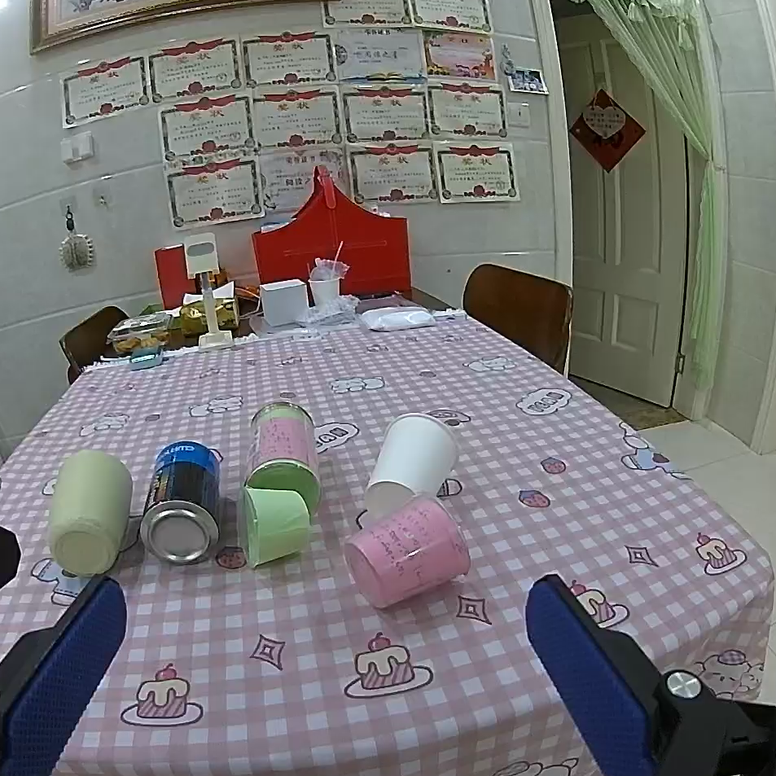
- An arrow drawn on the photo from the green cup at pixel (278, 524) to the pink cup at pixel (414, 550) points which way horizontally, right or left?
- Right
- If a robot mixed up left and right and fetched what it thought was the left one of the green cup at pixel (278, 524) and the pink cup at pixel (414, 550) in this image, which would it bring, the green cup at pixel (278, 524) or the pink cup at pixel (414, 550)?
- The pink cup
